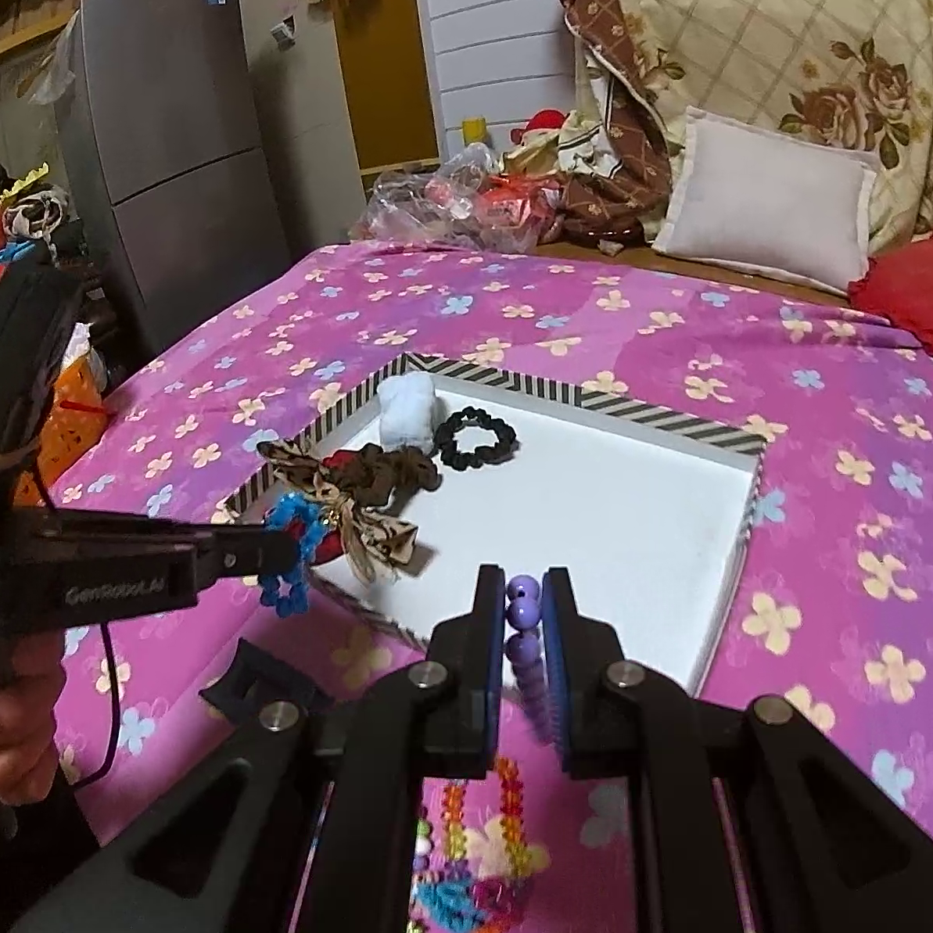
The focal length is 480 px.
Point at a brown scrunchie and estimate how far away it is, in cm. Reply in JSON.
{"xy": [373, 474], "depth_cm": 33.3}
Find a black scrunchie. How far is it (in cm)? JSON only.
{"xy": [468, 418], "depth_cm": 39.4}
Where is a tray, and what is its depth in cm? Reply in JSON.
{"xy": [634, 495], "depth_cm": 32.2}
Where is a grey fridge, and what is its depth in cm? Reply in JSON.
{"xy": [174, 199], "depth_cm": 93.6}
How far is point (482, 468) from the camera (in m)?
0.360
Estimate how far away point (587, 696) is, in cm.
7.6
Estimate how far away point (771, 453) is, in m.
0.340
